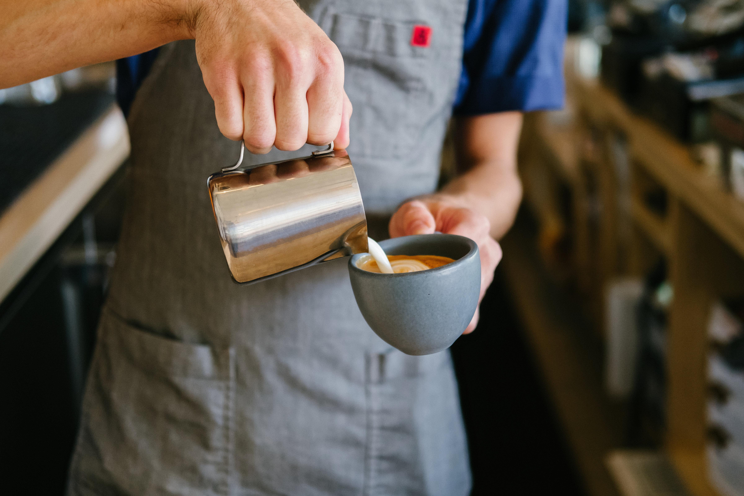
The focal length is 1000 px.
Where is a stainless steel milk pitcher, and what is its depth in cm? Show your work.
Location: (287, 214)
Edge pixels: (217, 227), (360, 199)
Apparent size = √((360 − 217)² + (227 − 199)²) = 146 px
True size ≈ 10.5 cm
Distance = focal length × true size / apparent size = 1000 × 10.5 / 146 = 71.9 cm
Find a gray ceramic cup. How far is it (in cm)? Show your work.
Location: (420, 293)
Edge pixels: (367, 321), (480, 263)
Apparent size = √((480 − 367)² + (321 − 263)²) = 127 px
True size ≈ 9.1 cm
Distance = focal length × true size / apparent size = 1000 × 9.1 / 127 = 71.7 cm
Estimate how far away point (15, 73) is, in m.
0.730
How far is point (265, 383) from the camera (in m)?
0.886
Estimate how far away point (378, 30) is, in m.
0.855
